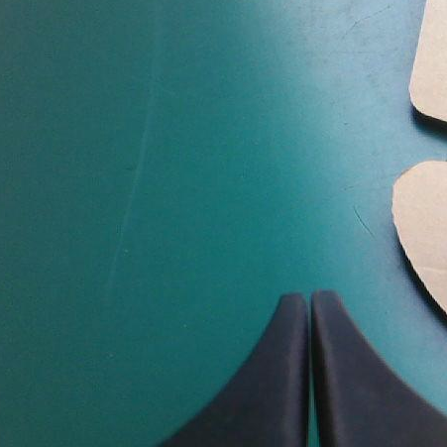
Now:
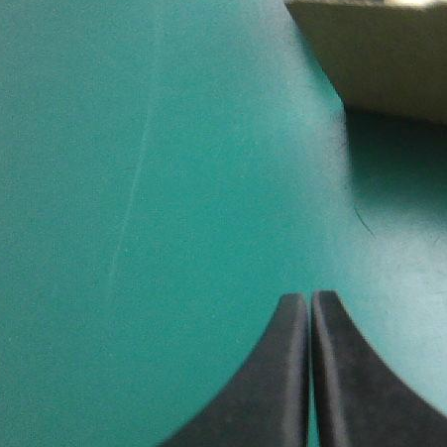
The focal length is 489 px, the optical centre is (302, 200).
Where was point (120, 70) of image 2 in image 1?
[121, 71]
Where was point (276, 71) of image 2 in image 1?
[276, 72]
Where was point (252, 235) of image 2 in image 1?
[251, 235]
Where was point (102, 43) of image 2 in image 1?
[103, 44]
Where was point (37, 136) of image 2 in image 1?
[38, 136]
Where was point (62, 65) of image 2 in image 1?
[64, 66]
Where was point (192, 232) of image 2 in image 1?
[192, 232]
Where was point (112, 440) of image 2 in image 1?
[111, 440]
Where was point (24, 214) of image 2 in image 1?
[24, 214]
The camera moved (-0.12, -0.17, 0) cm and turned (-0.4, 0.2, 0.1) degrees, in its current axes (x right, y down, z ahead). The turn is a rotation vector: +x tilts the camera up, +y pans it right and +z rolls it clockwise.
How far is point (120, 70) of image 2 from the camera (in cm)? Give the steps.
In image 1: (121, 71)
Lens distortion: small
With the camera's turn undone = (121, 71) rotated by (0.4, -0.2, -0.1) degrees = (118, 67)
Parallax in y = 67 - 70 = -3 px, too small to triangulate
Estimated depth ≈ 35.0 cm
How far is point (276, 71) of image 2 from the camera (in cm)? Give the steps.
In image 1: (276, 72)
Lens distortion: small
With the camera's turn undone = (276, 72) rotated by (0.4, -0.2, -0.1) degrees = (274, 68)
Parallax in y = 68 - 71 = -3 px, too small to triangulate
Estimated depth ≈ 31.5 cm
